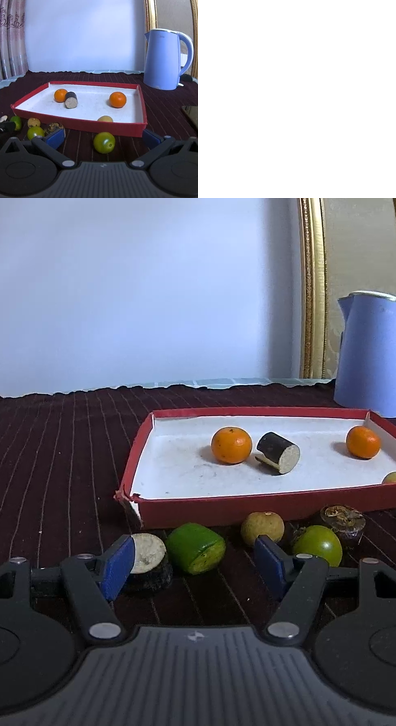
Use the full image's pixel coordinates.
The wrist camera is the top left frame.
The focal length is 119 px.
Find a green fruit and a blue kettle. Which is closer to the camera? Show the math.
Green fruit: at (104, 142), depth ~ 16.6 cm
Blue kettle: at (165, 58), depth ~ 37.3 cm
Comparison: 16.6 < 37.3
Closer: green fruit
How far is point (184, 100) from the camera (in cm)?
32.6
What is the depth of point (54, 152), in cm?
6.6
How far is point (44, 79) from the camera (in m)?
0.560
